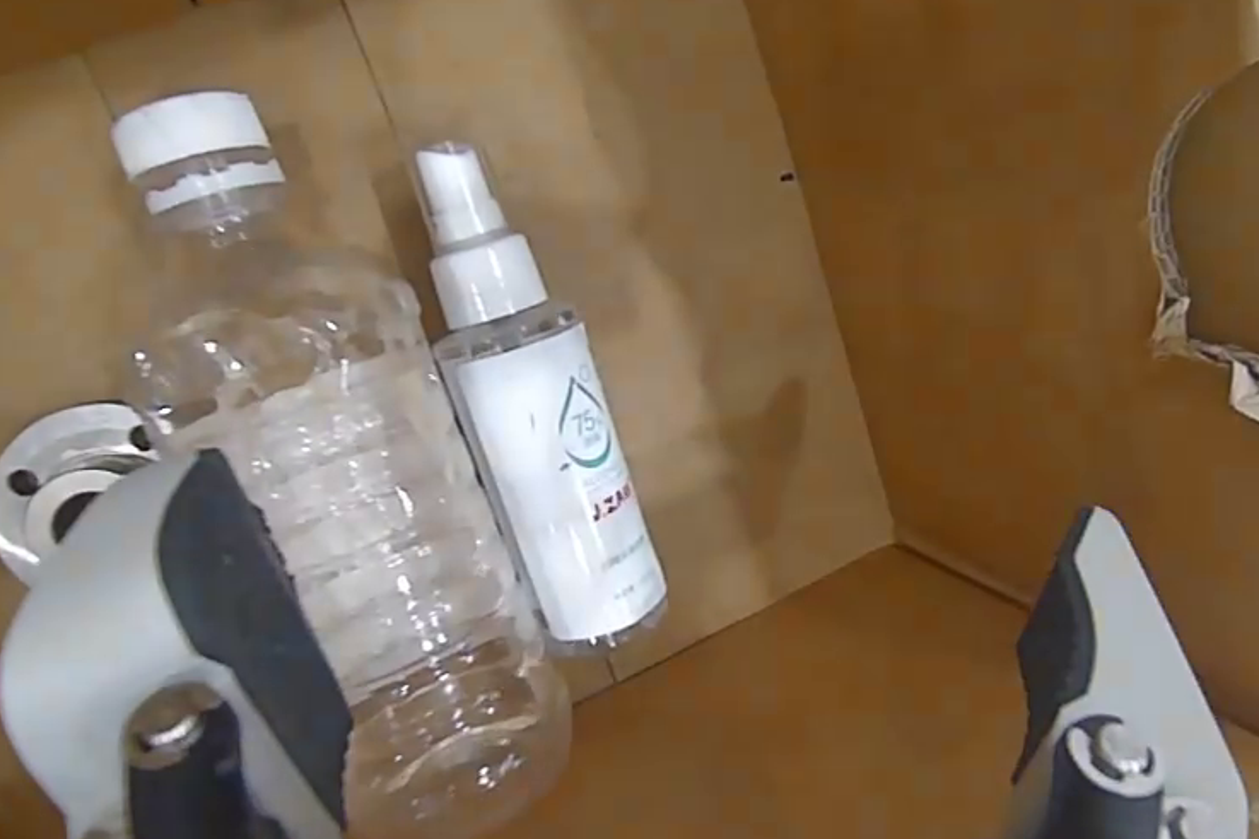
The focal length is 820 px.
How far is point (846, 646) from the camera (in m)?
0.252
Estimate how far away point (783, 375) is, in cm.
26.7
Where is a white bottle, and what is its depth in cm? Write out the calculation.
Position in the image: (516, 357)
Edge pixels: (441, 143), (617, 643)
Size in the image = sqrt((617 - 441)**2 + (643 - 143)**2) = 530 px
Real size ~ 13.6 cm
Depth = focal length * real size / size in the image = 820 * 13.6 / 530 = 21.0 cm
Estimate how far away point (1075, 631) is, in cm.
9.7
